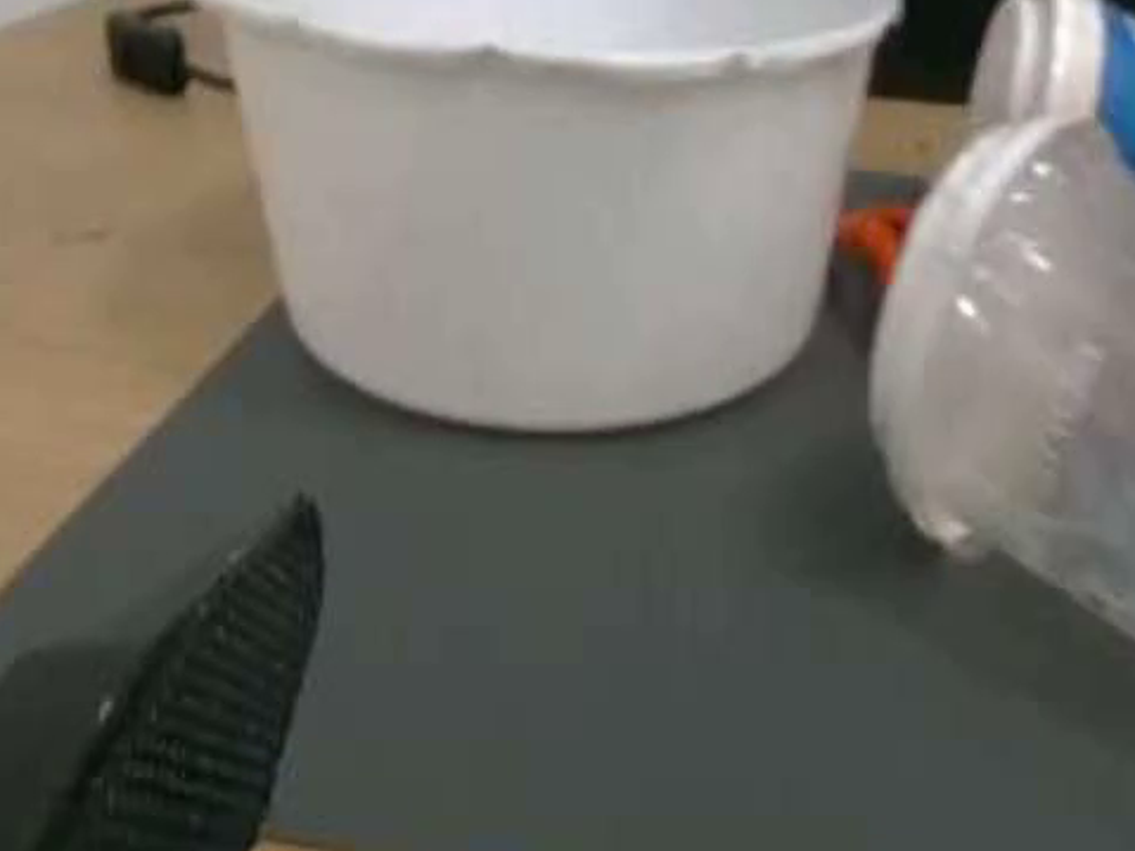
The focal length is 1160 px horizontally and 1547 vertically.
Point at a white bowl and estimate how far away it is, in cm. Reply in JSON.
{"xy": [550, 133], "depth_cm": 29.5}
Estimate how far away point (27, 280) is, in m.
0.417
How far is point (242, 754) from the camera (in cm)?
9.9
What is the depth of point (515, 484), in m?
0.319
